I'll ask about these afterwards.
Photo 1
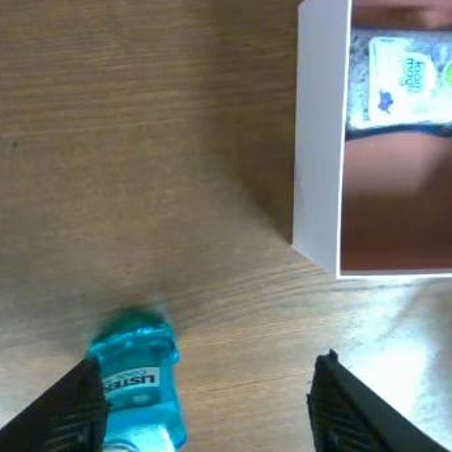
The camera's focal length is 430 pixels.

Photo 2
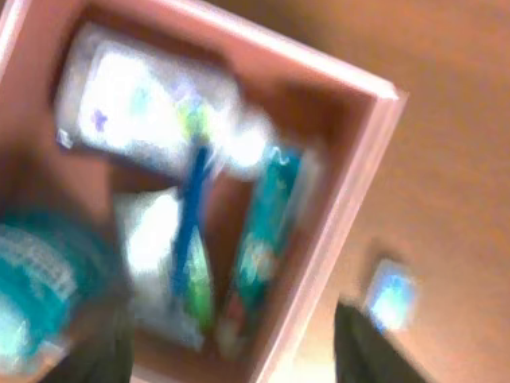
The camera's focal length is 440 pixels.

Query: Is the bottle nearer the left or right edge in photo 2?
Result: left
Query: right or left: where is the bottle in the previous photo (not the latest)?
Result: right
